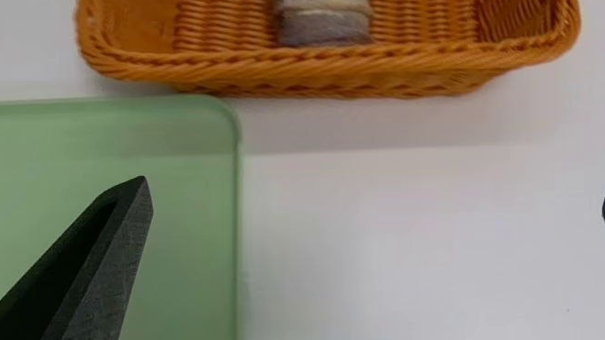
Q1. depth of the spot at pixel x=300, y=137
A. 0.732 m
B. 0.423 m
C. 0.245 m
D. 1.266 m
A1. B. 0.423 m

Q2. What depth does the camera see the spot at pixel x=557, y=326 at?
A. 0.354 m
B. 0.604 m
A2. A. 0.354 m

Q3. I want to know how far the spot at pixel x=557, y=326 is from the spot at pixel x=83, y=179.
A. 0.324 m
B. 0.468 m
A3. A. 0.324 m

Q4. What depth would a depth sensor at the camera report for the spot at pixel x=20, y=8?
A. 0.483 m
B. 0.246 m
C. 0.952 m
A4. A. 0.483 m

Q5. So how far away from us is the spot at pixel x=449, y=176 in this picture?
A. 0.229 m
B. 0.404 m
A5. B. 0.404 m

